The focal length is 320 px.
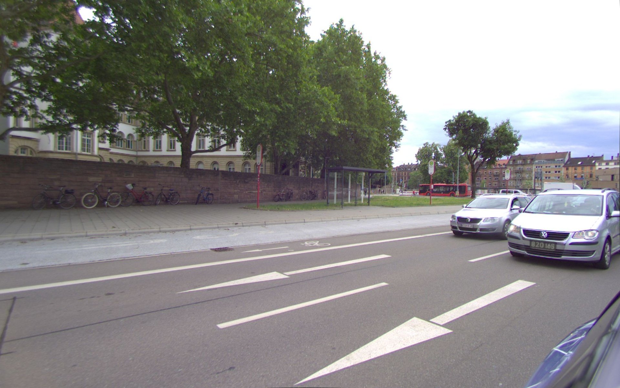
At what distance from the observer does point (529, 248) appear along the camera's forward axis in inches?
277

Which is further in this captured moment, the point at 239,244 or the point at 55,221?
the point at 55,221

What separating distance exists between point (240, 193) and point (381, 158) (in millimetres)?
28518

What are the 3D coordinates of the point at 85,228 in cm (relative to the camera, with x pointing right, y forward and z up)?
(-675, 982, -111)

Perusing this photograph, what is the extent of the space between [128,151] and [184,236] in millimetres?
54431

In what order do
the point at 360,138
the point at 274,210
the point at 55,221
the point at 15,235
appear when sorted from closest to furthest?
the point at 15,235, the point at 55,221, the point at 274,210, the point at 360,138

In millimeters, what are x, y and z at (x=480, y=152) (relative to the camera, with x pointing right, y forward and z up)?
(21941, 40373, 4554)

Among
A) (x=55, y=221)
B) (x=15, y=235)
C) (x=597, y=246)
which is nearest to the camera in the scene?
(x=597, y=246)

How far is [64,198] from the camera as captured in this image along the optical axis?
14.7 m

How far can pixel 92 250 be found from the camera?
7.87 m

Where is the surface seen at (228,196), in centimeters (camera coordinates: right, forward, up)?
(-552, 2297, -43)

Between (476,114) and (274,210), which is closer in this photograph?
(274,210)

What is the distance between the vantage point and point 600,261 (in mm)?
6495

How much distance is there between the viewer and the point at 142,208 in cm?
1607

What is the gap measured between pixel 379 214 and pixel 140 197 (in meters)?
12.9

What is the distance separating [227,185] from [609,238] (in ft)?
66.1

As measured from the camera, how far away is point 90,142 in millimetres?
41308

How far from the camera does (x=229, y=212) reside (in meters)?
15.7

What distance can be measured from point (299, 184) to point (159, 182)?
1506 centimetres

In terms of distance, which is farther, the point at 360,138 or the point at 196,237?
the point at 360,138

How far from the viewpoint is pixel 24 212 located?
1275 cm

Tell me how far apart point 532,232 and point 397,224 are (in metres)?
7.60

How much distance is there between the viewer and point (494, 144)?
38.7m
